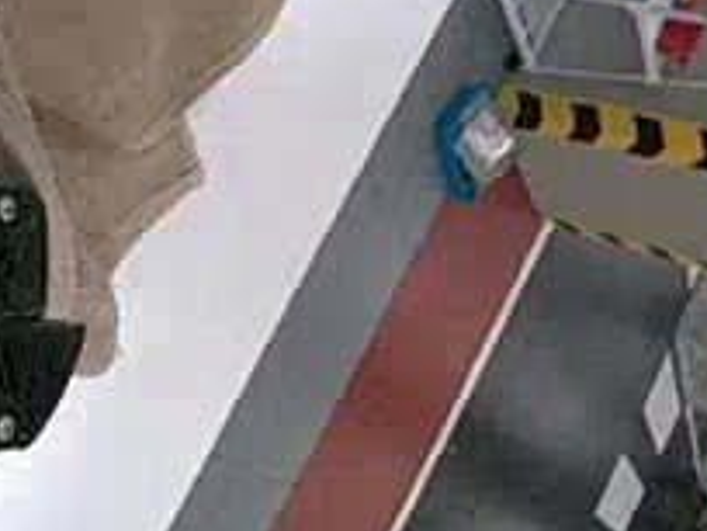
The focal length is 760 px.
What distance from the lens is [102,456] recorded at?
1.502 feet

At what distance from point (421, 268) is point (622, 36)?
91.5cm

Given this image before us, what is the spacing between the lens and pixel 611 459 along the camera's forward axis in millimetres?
5986

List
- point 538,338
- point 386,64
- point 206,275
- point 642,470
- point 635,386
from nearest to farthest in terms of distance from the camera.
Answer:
point 206,275, point 386,64, point 538,338, point 635,386, point 642,470

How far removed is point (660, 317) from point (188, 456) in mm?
5646

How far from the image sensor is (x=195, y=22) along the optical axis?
391mm

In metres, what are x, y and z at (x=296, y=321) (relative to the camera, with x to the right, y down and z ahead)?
(-0.151, 0.147, 1.962)

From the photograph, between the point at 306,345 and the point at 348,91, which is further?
the point at 306,345

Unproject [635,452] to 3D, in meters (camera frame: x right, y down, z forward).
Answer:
(2.532, 1.686, 6.721)

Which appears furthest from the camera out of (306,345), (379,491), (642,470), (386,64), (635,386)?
(642,470)

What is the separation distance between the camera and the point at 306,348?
79.96 inches

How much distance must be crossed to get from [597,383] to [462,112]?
3059 millimetres

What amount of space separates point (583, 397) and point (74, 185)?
14.968ft

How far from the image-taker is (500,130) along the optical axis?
7.440 feet

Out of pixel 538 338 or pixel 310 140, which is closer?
pixel 310 140

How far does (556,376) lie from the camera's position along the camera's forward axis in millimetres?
3993

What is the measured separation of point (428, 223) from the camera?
7.762 ft

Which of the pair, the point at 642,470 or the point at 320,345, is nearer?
the point at 320,345

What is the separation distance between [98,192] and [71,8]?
0.300 feet

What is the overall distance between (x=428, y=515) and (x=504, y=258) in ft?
3.739

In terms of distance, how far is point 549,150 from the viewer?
2535 millimetres

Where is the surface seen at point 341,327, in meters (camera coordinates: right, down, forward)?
(-0.037, 0.180, 2.141)

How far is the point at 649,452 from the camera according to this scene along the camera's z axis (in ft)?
23.940
